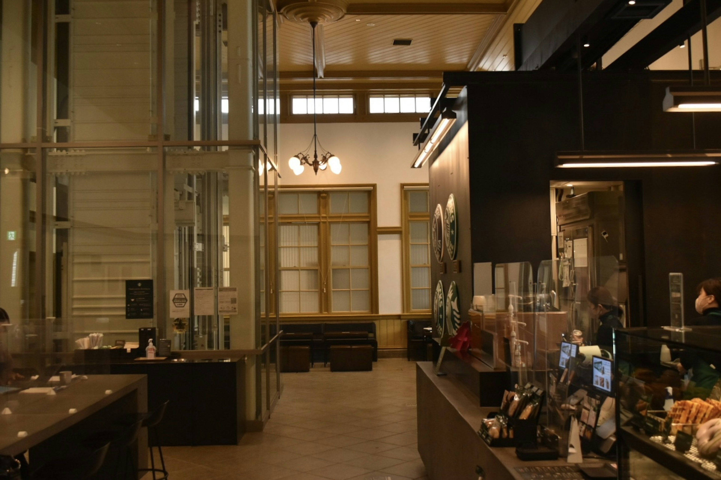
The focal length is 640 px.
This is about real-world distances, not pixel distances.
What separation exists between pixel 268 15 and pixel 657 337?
794 centimetres

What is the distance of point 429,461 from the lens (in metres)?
5.09

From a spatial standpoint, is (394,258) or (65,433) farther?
(394,258)

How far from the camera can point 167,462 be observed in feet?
20.1

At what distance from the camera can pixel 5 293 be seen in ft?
23.4

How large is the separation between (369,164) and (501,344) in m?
9.97

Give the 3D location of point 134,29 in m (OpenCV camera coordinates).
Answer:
(-2.60, -2.43, 7.43)

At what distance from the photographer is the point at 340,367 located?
1212 centimetres

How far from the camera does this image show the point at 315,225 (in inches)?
539

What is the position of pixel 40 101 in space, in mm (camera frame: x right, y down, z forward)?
(-3637, -1572, 7312)

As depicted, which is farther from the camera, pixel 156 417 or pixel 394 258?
pixel 394 258

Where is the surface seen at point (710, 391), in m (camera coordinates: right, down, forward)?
(1.09, 0.47, 2.01)

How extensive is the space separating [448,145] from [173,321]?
357 centimetres

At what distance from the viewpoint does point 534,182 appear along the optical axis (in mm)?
5766

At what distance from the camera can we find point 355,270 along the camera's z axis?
13633mm

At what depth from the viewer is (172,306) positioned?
23.3ft

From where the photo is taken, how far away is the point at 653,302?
225 inches

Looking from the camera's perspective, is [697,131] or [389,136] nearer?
[697,131]

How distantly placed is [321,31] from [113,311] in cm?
559

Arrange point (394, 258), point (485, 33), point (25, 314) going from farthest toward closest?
point (394, 258) > point (485, 33) > point (25, 314)

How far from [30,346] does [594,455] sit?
137 inches

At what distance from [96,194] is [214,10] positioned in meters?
2.52

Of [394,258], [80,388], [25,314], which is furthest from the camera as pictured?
[394,258]
